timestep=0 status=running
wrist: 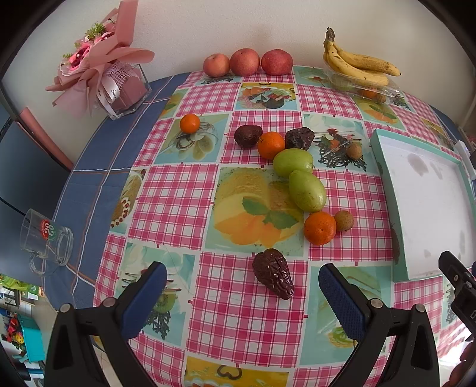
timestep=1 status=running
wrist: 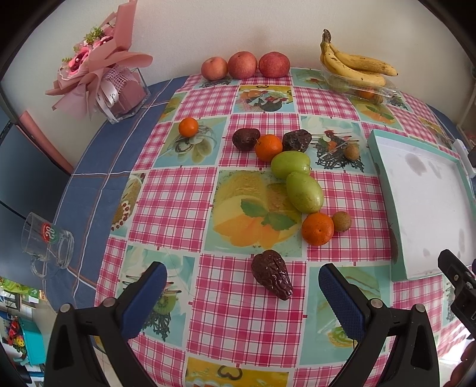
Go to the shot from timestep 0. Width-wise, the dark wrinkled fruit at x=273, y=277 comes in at 30 mm.
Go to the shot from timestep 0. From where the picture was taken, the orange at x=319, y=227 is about 174 mm away.
